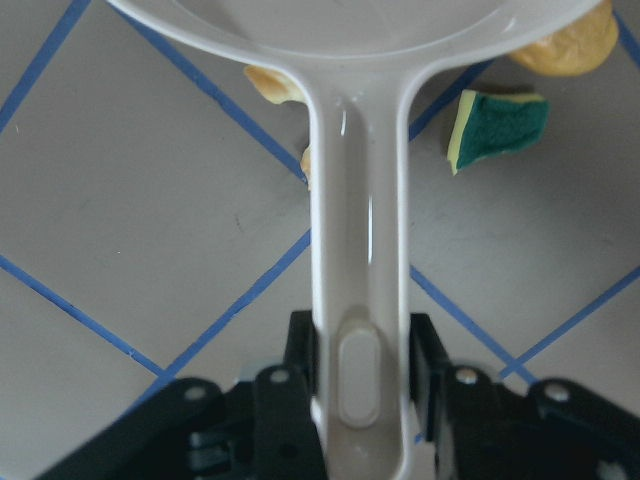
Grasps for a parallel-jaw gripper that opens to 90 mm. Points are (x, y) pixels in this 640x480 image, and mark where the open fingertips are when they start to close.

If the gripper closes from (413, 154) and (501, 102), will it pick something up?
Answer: No

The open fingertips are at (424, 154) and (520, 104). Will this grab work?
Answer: No

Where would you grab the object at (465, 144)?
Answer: [[471, 175], [508, 75]]

